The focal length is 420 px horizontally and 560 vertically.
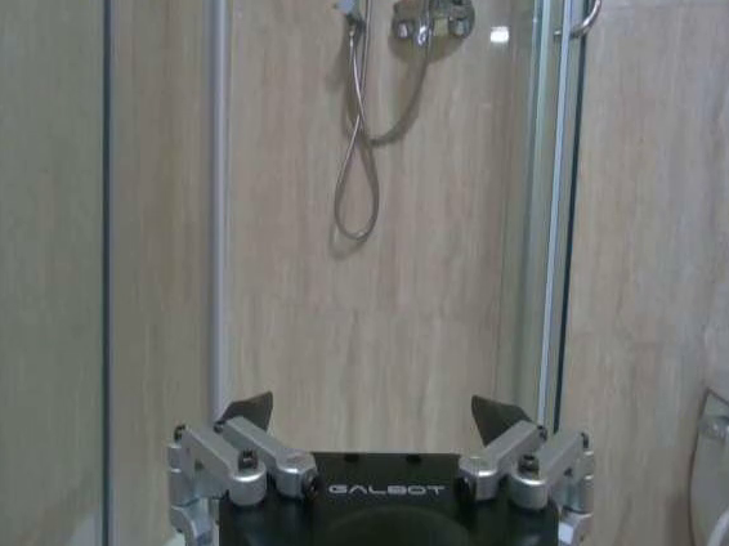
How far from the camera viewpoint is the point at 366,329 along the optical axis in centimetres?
116.8

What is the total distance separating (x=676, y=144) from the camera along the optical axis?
1.015m

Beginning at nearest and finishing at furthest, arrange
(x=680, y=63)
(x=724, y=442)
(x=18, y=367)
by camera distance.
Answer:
(x=18, y=367) → (x=724, y=442) → (x=680, y=63)

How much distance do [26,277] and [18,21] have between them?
0.301 metres

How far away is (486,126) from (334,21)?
1.541 ft

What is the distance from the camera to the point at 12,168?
2.084 ft

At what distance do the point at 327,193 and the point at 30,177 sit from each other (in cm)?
67.8

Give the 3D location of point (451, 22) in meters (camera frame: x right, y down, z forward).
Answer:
(0.223, -0.484, 1.082)

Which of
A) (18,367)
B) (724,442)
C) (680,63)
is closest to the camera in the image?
(18,367)

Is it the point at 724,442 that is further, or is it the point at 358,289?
the point at 358,289

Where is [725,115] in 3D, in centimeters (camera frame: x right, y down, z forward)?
(83.5, -27.4, 99.5)

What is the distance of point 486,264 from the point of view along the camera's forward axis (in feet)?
3.605

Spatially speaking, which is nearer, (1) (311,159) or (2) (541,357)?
(2) (541,357)

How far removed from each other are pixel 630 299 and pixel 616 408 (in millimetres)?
205

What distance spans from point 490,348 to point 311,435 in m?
0.533

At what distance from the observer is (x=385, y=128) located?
114.1 cm

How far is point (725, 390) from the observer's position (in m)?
0.926

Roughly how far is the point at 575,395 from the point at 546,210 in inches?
21.56

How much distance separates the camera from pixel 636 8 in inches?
40.27

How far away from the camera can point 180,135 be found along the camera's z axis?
3.339 feet

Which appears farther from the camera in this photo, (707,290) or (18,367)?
(707,290)

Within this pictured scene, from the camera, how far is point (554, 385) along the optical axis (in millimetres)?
716

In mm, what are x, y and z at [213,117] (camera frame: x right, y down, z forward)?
(-167, -129, 459)
